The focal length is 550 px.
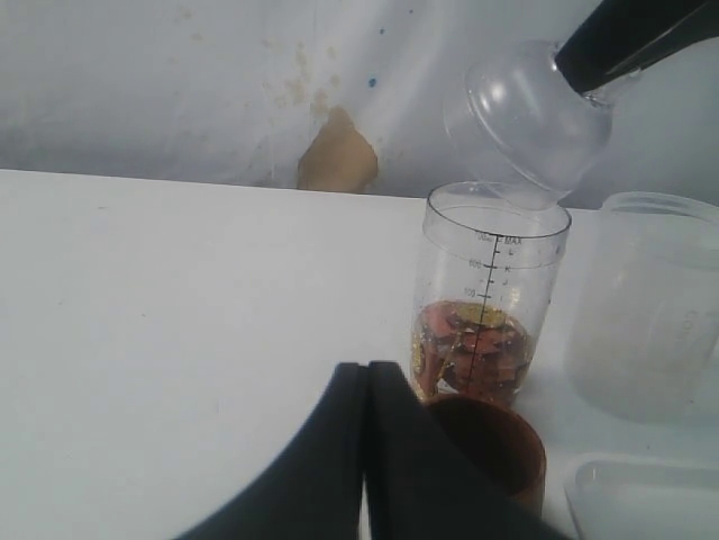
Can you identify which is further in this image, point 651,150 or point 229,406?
point 651,150

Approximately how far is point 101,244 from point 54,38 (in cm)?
31.4

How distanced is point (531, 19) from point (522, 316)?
488 mm

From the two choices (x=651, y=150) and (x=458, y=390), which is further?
(x=651, y=150)

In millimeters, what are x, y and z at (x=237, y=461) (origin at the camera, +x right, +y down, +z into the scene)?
(-73, 131, 338)

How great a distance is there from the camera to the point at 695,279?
340 mm

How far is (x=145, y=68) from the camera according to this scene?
0.715 meters

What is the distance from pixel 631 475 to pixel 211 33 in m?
0.640

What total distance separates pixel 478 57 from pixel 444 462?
69.1cm

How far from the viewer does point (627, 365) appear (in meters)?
0.383

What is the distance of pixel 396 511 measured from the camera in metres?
0.067

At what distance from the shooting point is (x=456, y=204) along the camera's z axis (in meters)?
0.362

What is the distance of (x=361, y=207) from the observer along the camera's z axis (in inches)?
27.96

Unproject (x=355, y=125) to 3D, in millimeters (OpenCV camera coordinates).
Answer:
(-3, -161, 740)

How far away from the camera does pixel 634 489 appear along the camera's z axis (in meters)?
0.340

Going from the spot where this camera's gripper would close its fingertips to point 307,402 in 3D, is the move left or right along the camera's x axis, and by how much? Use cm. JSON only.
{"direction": "left", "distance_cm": 3.7}

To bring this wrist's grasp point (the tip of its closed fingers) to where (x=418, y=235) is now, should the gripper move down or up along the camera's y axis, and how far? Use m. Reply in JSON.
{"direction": "up", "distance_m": 0.044}

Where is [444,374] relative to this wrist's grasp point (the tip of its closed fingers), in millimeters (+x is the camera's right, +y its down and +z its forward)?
(54, 50, 233)

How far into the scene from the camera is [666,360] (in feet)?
1.225

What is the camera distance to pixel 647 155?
0.763 meters

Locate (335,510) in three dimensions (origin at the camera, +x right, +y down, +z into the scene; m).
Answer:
(-0.003, 0.031, 0.065)

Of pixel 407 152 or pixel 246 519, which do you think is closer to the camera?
pixel 246 519

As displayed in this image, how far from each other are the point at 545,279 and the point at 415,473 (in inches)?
10.40

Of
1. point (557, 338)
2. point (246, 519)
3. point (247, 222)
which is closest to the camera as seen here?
point (246, 519)

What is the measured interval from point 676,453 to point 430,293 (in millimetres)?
203

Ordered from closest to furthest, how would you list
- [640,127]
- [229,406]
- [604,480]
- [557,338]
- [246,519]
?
[246,519]
[604,480]
[229,406]
[557,338]
[640,127]

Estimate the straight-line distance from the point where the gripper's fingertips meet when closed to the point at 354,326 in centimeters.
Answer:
35.5
